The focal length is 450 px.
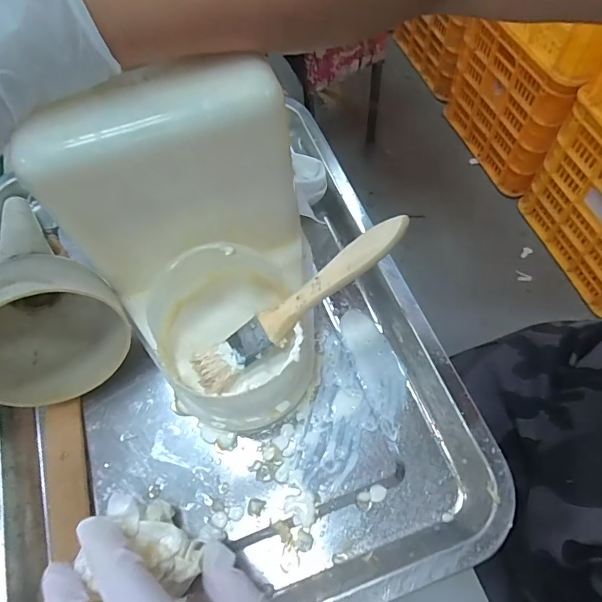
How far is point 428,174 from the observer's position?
1.338 metres

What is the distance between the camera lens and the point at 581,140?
97.5cm

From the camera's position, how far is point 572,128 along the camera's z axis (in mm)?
985

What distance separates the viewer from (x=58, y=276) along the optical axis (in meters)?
0.252

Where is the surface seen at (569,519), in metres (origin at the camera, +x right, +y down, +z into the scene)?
(0.179, 0.146, 0.301)

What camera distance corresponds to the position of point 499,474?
0.834 feet

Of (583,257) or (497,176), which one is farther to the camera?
(497,176)

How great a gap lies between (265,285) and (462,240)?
3.523 feet

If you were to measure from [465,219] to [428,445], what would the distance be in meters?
1.102

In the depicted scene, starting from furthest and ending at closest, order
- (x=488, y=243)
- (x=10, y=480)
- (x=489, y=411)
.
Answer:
(x=488, y=243) → (x=489, y=411) → (x=10, y=480)

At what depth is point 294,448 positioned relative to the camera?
0.284 meters

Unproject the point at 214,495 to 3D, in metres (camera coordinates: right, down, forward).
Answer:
(-0.053, 0.119, 0.277)

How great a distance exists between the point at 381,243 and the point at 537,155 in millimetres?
1129

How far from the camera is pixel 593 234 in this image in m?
1.049

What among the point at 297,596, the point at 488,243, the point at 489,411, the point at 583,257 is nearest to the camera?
the point at 297,596

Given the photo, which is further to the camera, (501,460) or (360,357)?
(360,357)

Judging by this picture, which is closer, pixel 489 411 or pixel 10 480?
pixel 10 480

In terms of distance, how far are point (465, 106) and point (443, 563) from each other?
1.384 metres

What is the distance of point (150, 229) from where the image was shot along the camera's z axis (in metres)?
0.247

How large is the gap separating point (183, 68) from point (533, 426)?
1.192 feet

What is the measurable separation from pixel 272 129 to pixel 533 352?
322mm

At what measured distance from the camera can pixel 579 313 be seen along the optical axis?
112.0 cm

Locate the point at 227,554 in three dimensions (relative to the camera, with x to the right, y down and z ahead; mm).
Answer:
(-40, 137, 245)
